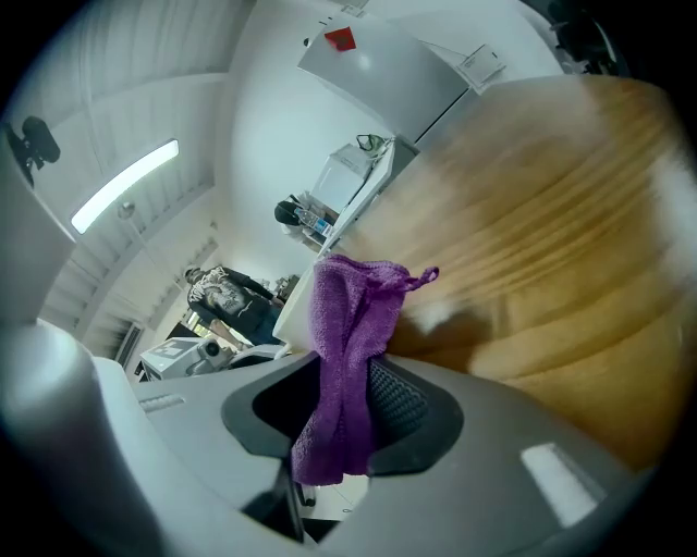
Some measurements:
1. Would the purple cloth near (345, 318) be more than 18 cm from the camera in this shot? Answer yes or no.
No.
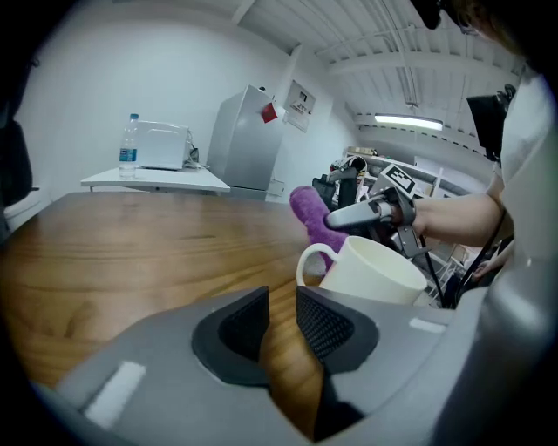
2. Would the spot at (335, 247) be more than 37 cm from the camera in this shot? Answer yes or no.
No.
